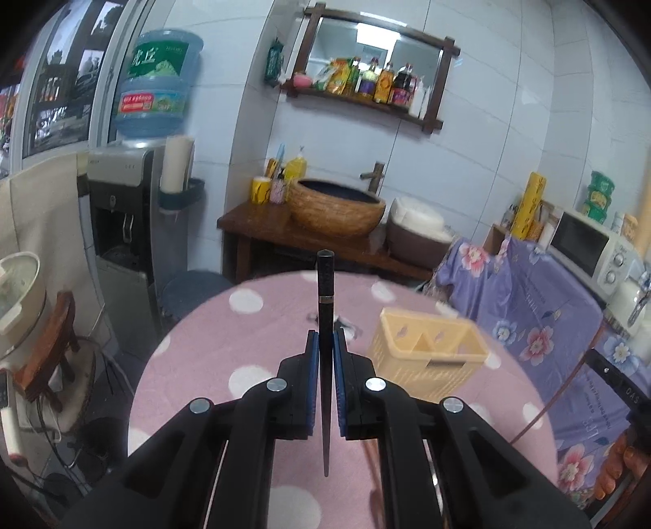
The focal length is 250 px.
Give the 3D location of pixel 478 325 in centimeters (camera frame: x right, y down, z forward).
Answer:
(56.9, 19.5, 79.7)

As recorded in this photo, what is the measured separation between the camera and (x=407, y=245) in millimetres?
792

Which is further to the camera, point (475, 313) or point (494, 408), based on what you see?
point (475, 313)

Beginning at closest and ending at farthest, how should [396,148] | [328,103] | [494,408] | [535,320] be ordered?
[494,408]
[535,320]
[328,103]
[396,148]

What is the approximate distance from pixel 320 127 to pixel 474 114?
0.798 meters

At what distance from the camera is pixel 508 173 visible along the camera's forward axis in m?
1.026

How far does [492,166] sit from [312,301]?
4.000 ft

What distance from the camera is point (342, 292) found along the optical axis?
1.909 ft

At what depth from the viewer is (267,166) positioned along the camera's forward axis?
3.715ft

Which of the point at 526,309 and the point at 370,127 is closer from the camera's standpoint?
the point at 526,309

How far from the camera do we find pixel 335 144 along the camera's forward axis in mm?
1075

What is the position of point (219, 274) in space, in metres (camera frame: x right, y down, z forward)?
(-0.443, 0.007, 0.975)

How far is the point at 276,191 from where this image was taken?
106.1 cm

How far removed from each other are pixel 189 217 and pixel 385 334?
91.9 centimetres

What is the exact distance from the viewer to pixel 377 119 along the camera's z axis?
3.282 feet

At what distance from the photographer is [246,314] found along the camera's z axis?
445 millimetres

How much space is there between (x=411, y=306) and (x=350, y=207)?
383 millimetres

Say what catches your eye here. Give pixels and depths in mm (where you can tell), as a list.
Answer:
- pink dotted table [204, 358]: 333 mm
- yellow utensil basket [427, 354]: 231 mm
- microwave [590, 248]
- black chopstick [326, 284]: 98 mm
- purple floral cloth [529, 309]: 764 mm
- water dispenser [122, 227]
